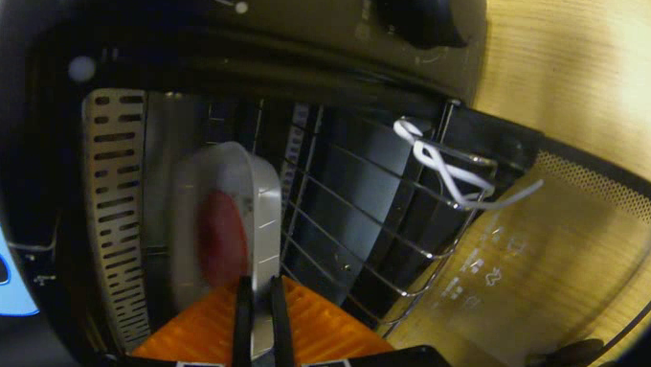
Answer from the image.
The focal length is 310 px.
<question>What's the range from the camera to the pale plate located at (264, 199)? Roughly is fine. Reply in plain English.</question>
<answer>Estimated at 128mm.</answer>
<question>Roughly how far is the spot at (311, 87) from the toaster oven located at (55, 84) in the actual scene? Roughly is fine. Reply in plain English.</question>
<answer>About 62mm.</answer>
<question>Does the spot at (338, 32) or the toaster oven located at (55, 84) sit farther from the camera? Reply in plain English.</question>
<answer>The spot at (338, 32) is the farther one.</answer>
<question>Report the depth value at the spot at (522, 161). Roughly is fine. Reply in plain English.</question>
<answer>That's 139mm.</answer>
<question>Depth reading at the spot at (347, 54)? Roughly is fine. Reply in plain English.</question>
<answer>Looks like 76mm.</answer>
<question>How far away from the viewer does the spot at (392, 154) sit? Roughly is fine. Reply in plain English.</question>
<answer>The spot at (392, 154) sits about 187mm away.</answer>
